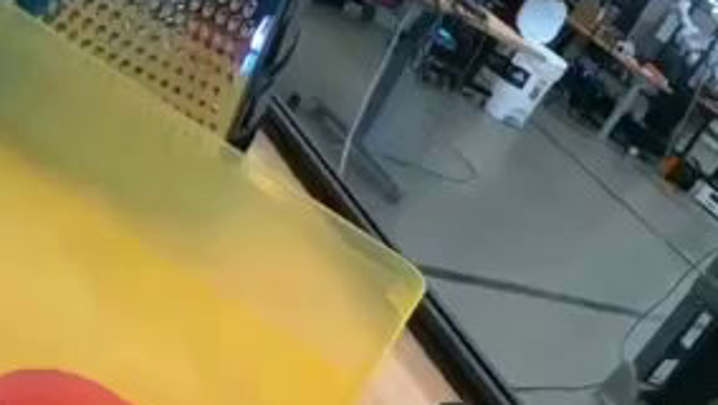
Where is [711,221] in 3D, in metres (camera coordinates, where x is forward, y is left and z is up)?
(4.379, -1.982, -0.093)

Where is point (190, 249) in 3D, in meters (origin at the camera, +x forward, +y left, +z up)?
(0.439, 0.083, -0.025)

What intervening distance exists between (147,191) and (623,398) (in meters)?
2.325

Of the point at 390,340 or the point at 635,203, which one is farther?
the point at 635,203

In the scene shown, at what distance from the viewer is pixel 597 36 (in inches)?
188.95

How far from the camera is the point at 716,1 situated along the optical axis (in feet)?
14.751

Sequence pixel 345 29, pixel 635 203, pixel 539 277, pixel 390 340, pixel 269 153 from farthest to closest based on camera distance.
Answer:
1. pixel 635 203
2. pixel 345 29
3. pixel 539 277
4. pixel 269 153
5. pixel 390 340

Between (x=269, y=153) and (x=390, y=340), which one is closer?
(x=390, y=340)

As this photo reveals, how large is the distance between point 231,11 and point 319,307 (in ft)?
0.532

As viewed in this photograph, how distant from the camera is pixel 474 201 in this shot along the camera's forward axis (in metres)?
3.696

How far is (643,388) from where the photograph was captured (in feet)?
8.014

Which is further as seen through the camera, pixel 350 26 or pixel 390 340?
pixel 350 26

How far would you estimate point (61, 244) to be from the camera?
41.1 centimetres

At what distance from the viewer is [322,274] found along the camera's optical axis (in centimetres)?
41.7

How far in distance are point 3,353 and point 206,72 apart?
0.228 meters

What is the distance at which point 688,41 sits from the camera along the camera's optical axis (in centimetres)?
455.7

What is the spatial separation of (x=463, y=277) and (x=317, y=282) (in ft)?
8.295

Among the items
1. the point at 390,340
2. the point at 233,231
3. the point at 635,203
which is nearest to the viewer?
the point at 390,340

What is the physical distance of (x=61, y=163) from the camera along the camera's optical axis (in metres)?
0.448

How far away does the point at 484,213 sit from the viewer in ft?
11.836

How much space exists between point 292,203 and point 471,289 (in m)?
2.456

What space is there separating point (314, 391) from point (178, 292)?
0.273 ft

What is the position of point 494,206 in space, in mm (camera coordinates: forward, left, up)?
(3772, -630, -17)
